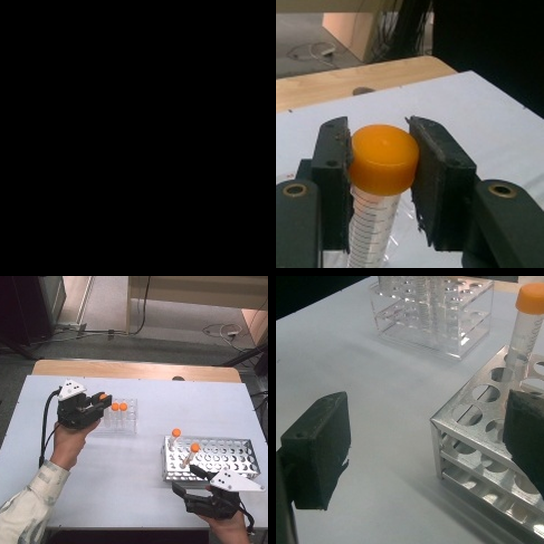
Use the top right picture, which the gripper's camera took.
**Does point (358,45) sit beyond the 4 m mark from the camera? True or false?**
false

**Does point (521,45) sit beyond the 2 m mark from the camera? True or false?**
false

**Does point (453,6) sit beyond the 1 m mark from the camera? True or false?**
true

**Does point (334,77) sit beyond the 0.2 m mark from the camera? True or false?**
true

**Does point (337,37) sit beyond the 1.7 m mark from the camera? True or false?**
true

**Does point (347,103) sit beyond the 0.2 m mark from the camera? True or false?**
true

